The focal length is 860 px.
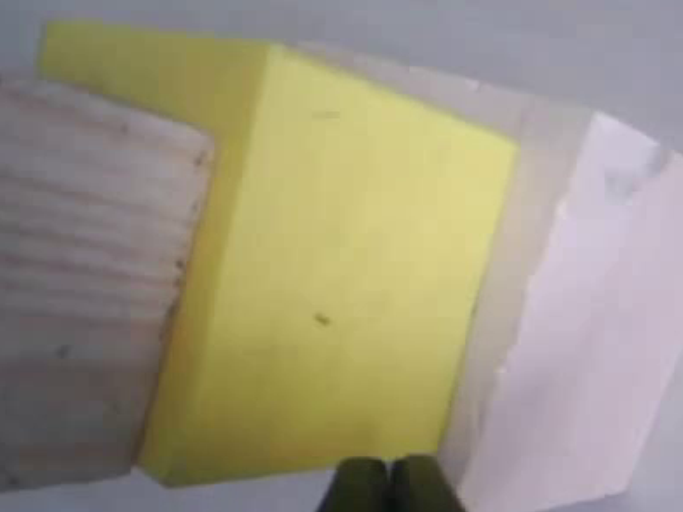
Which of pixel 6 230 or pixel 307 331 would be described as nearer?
pixel 6 230

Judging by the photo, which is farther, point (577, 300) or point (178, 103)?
point (577, 300)

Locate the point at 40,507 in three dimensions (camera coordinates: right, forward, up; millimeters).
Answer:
(-136, 395, -114)

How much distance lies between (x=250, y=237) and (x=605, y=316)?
89 mm

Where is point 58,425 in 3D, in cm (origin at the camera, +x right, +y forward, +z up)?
(-3.6, 11.0, -2.1)

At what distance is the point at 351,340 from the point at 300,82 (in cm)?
4.1

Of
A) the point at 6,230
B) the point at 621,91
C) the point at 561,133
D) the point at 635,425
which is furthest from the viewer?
the point at 621,91

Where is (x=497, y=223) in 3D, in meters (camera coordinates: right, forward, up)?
(0.028, 0.154, 0.006)

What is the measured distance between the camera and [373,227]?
0.431 ft

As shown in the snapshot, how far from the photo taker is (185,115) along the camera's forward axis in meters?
0.120

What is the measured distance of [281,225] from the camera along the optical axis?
0.389ft

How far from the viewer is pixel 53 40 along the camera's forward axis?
14.7cm

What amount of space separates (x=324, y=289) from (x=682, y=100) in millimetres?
135

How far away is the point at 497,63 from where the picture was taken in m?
0.257

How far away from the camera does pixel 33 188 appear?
100 mm

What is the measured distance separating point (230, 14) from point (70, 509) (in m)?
0.221

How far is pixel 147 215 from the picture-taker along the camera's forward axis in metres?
0.111

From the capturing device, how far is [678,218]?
0.598 feet

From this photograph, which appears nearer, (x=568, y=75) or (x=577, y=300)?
(x=577, y=300)

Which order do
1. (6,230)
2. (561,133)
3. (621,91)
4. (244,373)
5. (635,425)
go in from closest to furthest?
(6,230), (244,373), (561,133), (635,425), (621,91)

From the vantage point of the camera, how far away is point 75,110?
3.97 inches

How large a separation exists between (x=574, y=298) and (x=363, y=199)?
2.17 inches

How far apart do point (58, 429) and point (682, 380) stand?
155 millimetres
